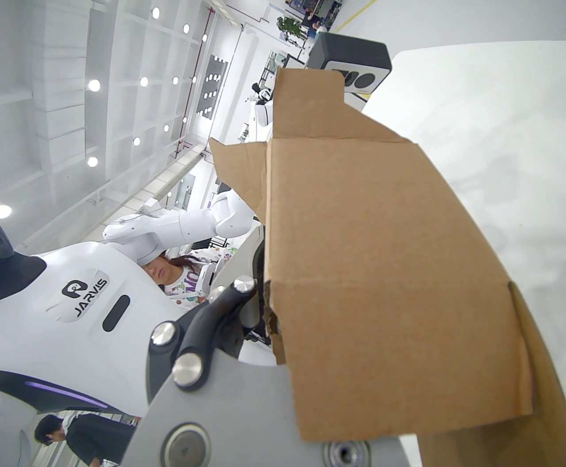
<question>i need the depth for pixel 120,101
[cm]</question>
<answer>422.2 cm.</answer>
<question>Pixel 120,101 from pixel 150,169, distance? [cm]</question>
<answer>190.6 cm.</answer>
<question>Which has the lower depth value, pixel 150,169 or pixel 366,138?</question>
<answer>Pixel 366,138.</answer>
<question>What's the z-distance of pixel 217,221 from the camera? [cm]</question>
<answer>55.1 cm.</answer>
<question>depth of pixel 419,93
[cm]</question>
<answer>39.5 cm.</answer>
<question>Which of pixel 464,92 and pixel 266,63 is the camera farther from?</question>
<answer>Pixel 266,63.</answer>
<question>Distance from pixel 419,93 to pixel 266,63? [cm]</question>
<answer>619.2 cm.</answer>
